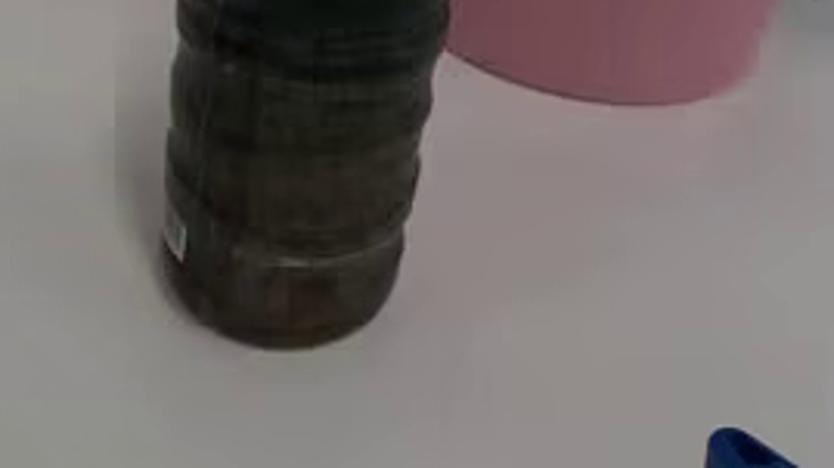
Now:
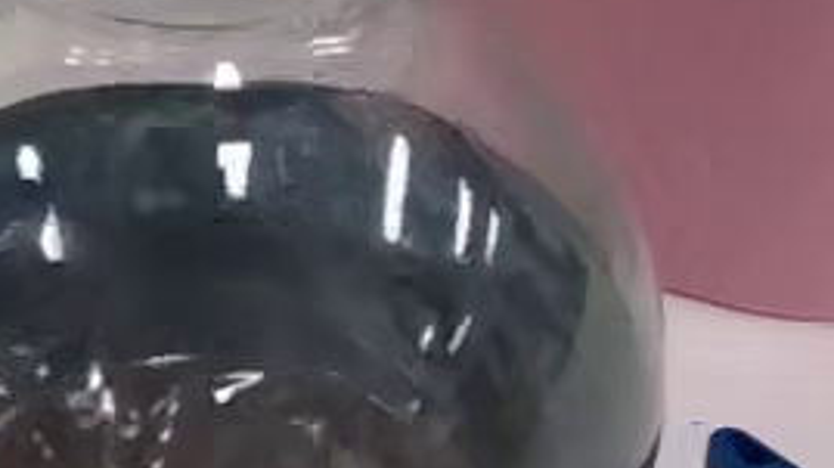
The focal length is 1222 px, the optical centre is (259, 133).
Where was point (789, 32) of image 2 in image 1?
out of view
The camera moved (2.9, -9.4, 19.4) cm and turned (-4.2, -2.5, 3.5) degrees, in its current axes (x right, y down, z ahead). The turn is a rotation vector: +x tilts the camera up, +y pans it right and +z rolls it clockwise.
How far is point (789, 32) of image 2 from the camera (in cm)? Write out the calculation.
Match in image 1: out of view, so can't triangulate
Depth by eye ≈ 21.7 cm
